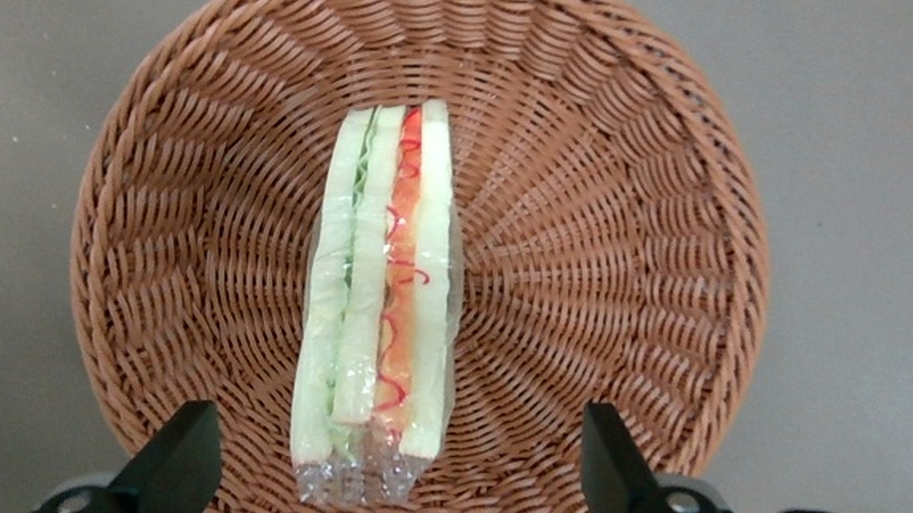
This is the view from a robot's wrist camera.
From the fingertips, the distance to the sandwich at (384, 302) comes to 2.2 inches.
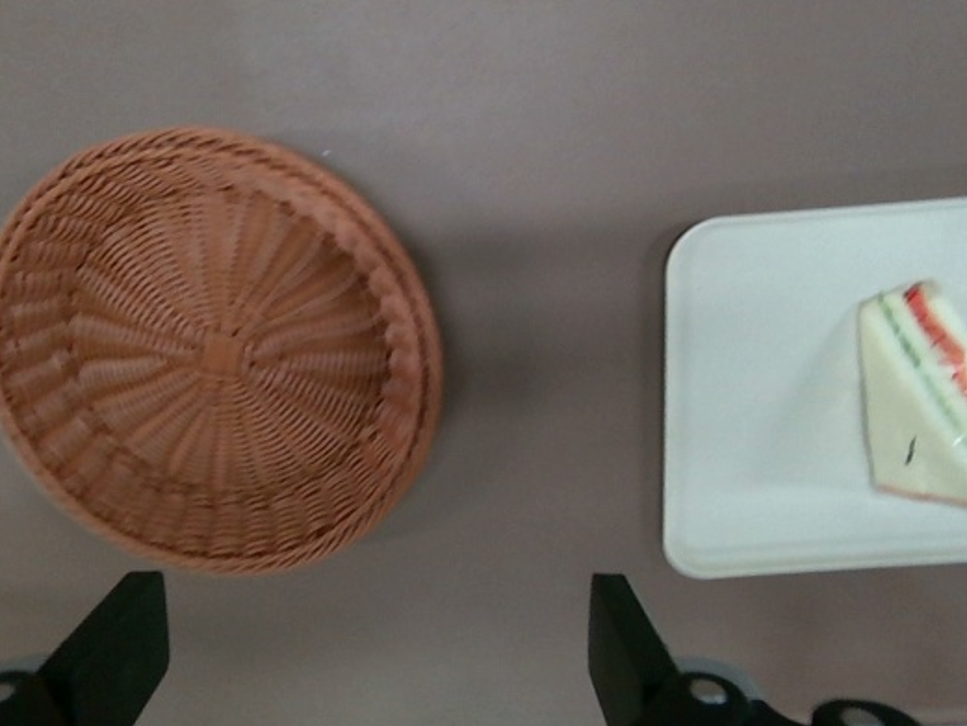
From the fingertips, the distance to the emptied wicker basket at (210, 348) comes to 14.0 inches.
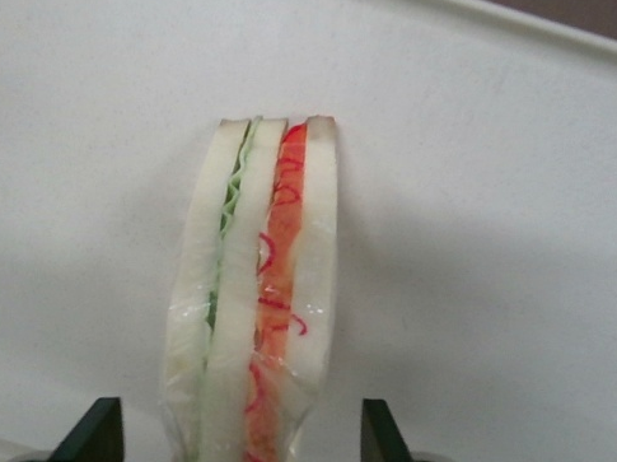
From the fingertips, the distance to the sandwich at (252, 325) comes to 1.3 inches.
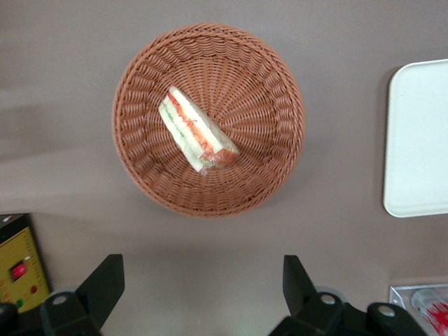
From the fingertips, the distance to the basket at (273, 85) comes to 12.7 inches.
